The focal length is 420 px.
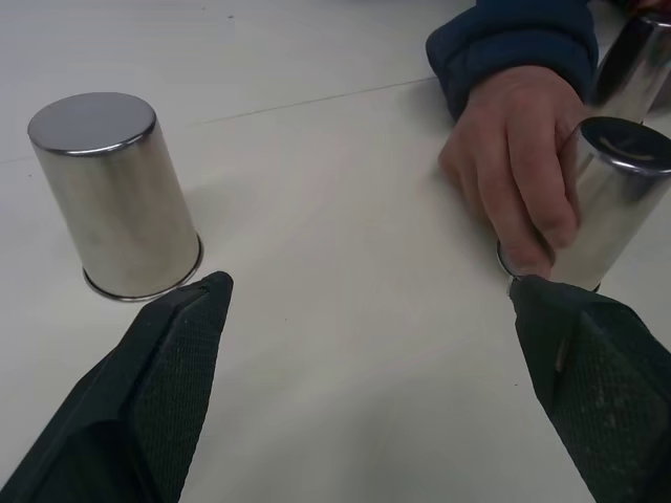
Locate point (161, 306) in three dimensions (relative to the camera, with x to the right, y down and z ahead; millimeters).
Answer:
(-32, 10, 76)

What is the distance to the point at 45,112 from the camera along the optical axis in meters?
0.157

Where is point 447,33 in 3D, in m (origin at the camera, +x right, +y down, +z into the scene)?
(0.077, -0.152, 0.284)

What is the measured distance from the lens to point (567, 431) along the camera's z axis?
0.076 meters

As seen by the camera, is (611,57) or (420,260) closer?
(420,260)

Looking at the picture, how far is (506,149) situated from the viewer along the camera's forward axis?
21.5 centimetres

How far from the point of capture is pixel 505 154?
21.4 cm

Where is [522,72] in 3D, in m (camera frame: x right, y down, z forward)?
(0.111, -0.107, 0.244)

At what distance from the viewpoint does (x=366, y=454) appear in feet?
0.479

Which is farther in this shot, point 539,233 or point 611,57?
point 611,57

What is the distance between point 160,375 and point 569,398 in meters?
0.071

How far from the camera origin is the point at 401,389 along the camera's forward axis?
165mm

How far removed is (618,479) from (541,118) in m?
0.183

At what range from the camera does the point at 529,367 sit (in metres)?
0.090

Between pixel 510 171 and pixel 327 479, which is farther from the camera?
pixel 510 171

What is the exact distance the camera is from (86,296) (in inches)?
7.50

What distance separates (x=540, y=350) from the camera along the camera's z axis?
85 mm

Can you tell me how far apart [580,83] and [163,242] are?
264 millimetres

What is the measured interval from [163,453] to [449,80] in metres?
0.288

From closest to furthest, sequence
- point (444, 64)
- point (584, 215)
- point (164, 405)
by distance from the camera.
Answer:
point (164, 405) → point (584, 215) → point (444, 64)

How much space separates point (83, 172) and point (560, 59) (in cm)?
26.7

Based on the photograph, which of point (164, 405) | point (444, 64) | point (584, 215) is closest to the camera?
point (164, 405)

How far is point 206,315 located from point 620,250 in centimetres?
20.4
